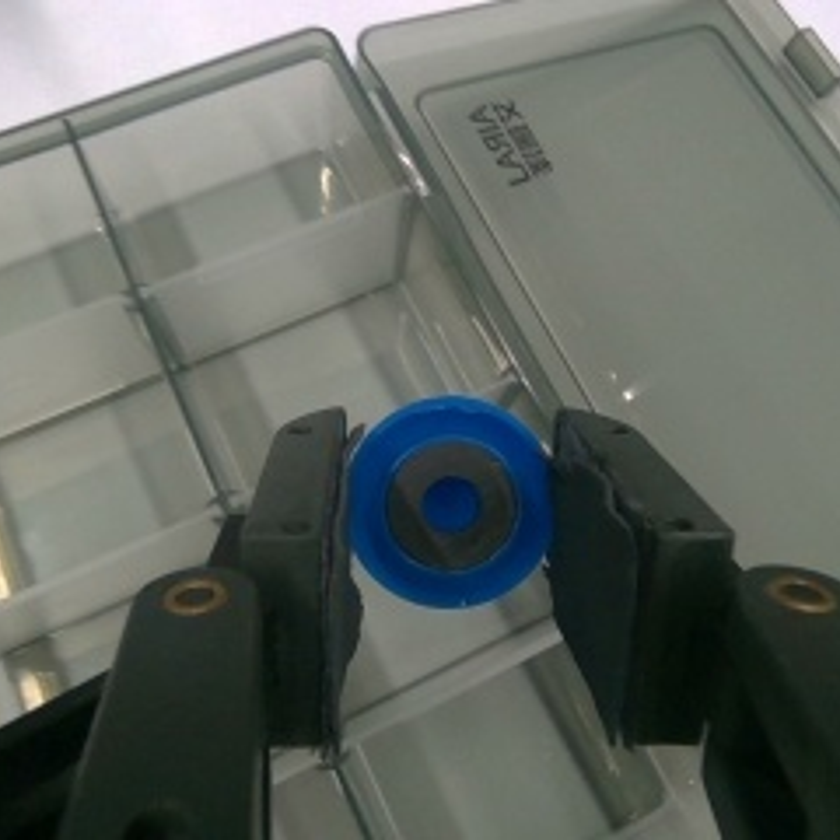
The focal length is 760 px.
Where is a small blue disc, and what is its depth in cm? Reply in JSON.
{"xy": [446, 505], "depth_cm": 8.9}
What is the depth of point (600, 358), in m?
0.202
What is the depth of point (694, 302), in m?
0.208
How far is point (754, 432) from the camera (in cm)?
19.8
